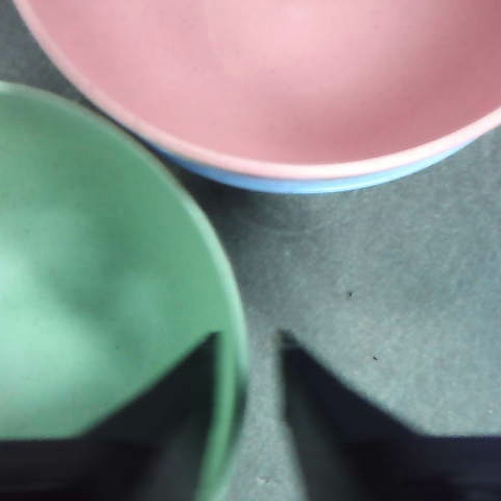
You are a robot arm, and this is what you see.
[request] which way to nudge the arm for the green bowl at (44, 282), left or right
1. left
2. right
[reply] 1. left
[request] In the tool frame, what's the up-or-down component of the offset to the red bowl at (304, 74) from the tool axis?
1. up 7.1 cm
2. down 7.1 cm
[reply] 1. up 7.1 cm
[request] How much distance separates the camera from the green bowl at (44, 282)?
1. 19.7 cm
2. 37.2 cm
[reply] 1. 19.7 cm
[request] In the direction the fingers point, how far is the red bowl at (304, 74) ahead of the jaws?
1. 1.1 cm
2. 2.2 cm
3. 9.3 cm
4. 4.6 cm
[reply] 3. 9.3 cm
[request] Please report the left/right offset of the red bowl at (304, 74) from the gripper.
1. left 2.1 cm
2. right 2.1 cm
[reply] 2. right 2.1 cm
